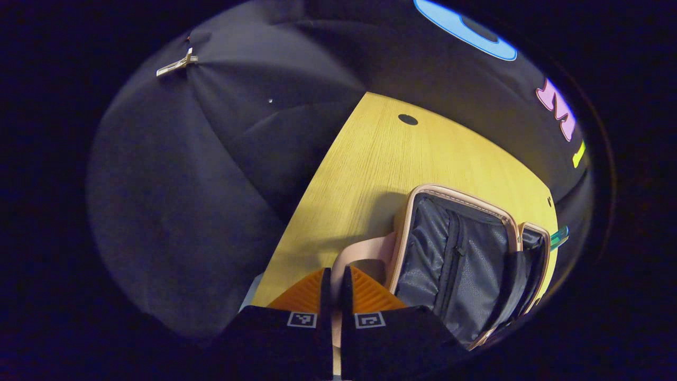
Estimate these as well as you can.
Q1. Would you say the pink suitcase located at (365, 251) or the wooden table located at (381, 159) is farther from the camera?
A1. wooden table

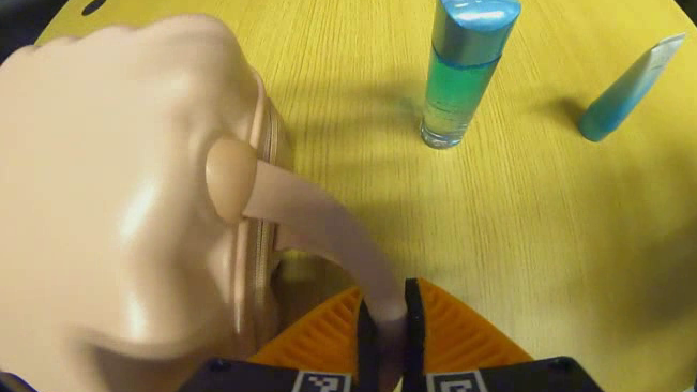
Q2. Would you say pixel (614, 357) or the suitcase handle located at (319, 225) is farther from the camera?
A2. pixel (614, 357)

